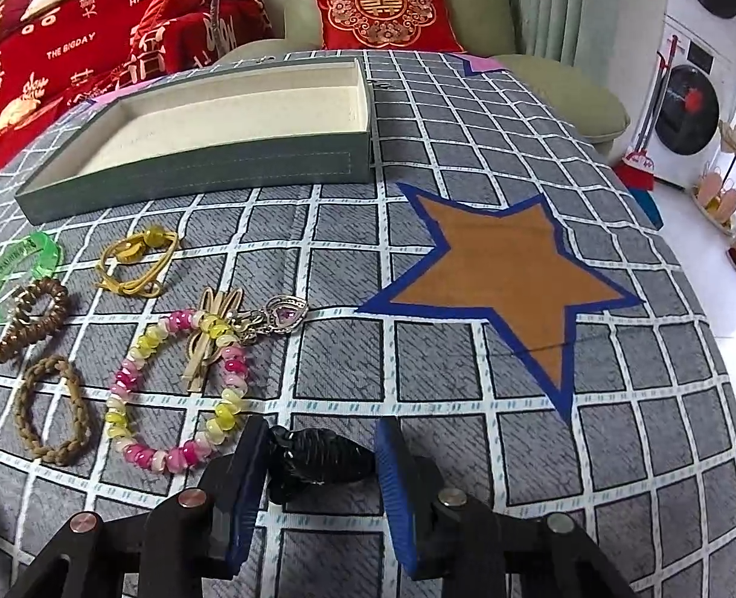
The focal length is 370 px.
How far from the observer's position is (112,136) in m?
0.313

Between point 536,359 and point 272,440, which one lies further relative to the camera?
point 536,359

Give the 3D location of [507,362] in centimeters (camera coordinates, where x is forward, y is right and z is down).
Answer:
(14.8, 6.0, 2.5)

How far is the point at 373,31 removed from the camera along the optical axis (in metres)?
0.844

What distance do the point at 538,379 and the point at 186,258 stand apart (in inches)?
7.22

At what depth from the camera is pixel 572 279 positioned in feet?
0.599

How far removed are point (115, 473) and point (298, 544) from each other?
0.257ft

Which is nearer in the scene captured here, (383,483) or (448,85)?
(383,483)

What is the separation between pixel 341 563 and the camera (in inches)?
3.82

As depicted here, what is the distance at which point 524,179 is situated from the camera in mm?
246

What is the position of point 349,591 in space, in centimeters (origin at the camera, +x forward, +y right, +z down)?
(9.1, -0.3, 9.2)

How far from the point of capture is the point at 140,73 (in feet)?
2.400

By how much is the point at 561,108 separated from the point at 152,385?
854 mm

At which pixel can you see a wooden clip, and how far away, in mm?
[204,343], 145 mm

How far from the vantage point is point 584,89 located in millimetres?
654

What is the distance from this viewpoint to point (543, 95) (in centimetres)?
66.0

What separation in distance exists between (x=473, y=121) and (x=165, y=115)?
320 millimetres

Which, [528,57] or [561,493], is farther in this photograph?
[528,57]
